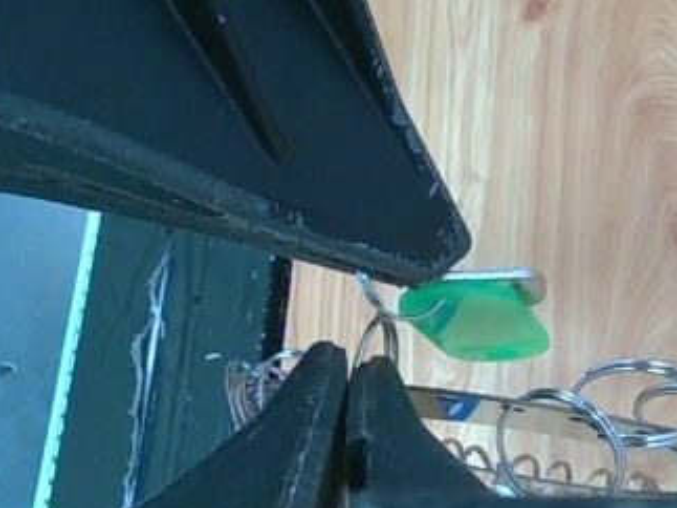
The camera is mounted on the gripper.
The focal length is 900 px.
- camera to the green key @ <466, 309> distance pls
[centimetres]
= 16
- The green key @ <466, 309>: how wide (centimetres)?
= 2
